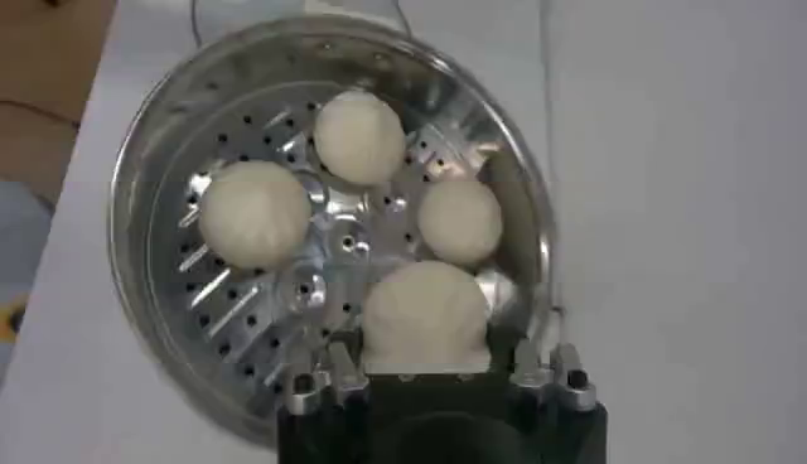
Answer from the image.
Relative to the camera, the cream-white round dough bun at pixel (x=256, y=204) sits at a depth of 271 mm.
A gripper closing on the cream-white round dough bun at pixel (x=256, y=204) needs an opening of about 71 mm.
